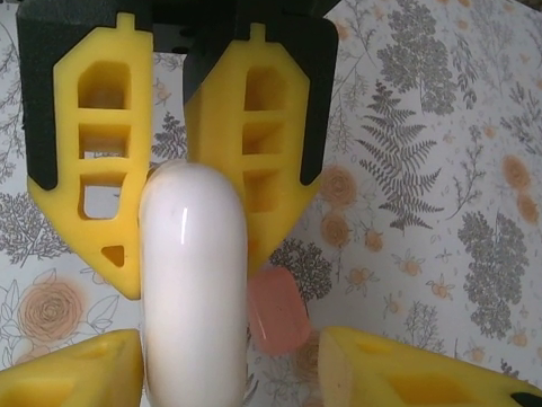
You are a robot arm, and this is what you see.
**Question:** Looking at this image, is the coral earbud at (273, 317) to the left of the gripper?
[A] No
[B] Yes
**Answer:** A

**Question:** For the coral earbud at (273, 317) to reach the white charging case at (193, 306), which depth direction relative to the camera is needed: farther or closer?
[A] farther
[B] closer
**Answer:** B

